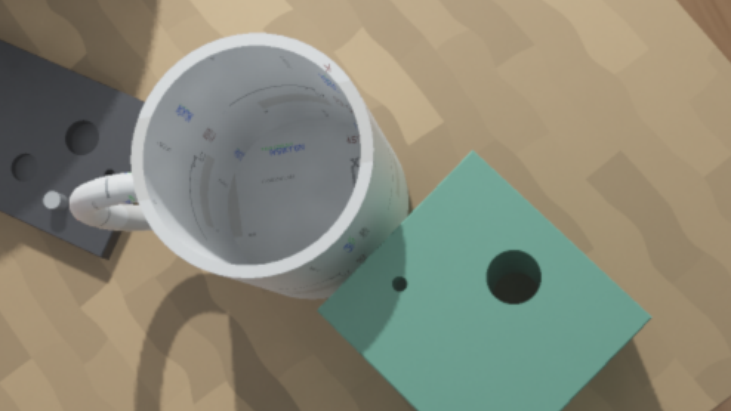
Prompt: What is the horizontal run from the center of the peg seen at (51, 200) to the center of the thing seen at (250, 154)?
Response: 103 mm

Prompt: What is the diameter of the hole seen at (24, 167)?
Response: 12 mm

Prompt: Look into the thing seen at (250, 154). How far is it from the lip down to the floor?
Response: 97 mm

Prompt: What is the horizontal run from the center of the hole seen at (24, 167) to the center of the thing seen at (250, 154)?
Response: 120 mm

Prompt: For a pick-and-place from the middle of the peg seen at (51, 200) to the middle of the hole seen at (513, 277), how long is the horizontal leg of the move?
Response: 188 mm

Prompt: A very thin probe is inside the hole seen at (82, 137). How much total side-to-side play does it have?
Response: 15 mm

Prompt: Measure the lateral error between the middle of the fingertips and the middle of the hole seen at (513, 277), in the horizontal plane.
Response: 48 mm

